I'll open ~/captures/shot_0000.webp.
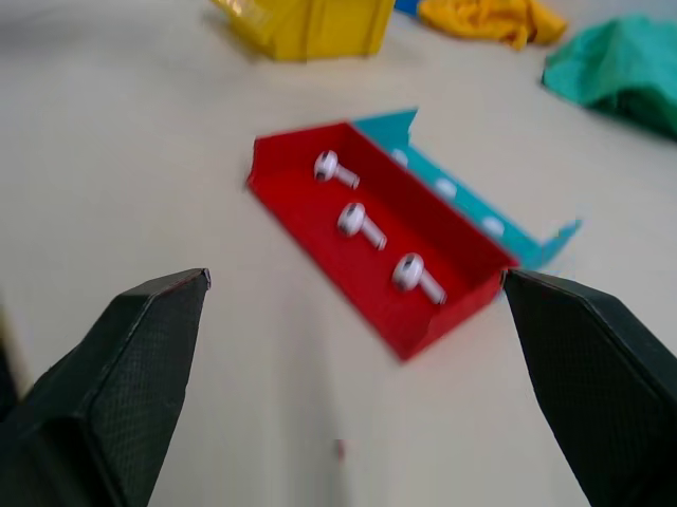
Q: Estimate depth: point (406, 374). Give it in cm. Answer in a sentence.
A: From the viewpoint of this photo, point (406, 374) is 19.1 cm away.
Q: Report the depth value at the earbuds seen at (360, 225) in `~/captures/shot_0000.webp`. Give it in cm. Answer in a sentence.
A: The estimated depth of the earbuds seen at (360, 225) in `~/captures/shot_0000.webp` from the camera is 24.8 cm.
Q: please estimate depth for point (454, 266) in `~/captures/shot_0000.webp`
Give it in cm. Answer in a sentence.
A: Looking through the camera, point (454, 266) in `~/captures/shot_0000.webp` is about 24.4 cm away.
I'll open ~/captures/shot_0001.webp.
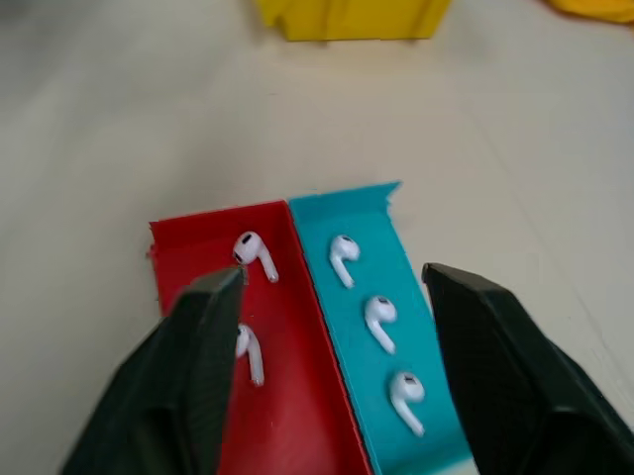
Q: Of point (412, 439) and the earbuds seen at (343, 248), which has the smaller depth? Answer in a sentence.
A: Of point (412, 439) and the earbuds seen at (343, 248), nearest the camera position is point (412, 439).
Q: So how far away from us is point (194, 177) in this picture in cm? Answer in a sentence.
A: Seen from the camera, point (194, 177) lies at a depth of 25.0 cm.
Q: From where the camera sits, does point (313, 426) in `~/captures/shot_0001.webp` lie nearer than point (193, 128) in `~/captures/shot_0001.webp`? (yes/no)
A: Yes
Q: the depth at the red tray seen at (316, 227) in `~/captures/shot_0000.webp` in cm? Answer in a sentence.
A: The red tray seen at (316, 227) in `~/captures/shot_0000.webp` is at a depth of 25.0 cm.
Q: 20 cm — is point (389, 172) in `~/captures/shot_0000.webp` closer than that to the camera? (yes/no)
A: No
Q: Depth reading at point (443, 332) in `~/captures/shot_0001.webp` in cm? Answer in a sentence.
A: Relative to the camera, point (443, 332) in `~/captures/shot_0001.webp` sits at a depth of 9.2 cm.
